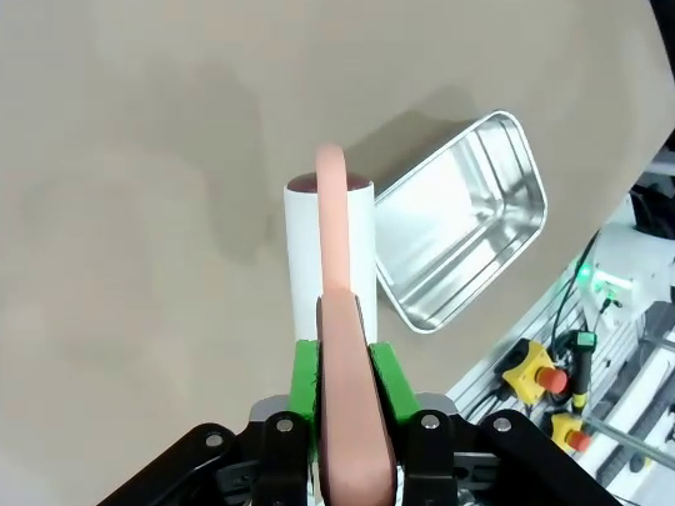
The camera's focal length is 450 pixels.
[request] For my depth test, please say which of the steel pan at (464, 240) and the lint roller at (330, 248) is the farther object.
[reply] steel pan
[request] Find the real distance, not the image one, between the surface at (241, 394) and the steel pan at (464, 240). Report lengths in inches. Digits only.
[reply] 9.9
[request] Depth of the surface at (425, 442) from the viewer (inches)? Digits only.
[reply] 4.0
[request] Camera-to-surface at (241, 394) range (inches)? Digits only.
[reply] 14.4
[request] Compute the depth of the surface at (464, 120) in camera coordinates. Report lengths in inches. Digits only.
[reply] 16.2
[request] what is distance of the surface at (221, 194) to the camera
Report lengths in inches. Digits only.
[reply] 13.0
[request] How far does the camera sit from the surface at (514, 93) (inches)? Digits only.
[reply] 17.1
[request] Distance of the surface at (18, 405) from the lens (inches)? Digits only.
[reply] 11.2
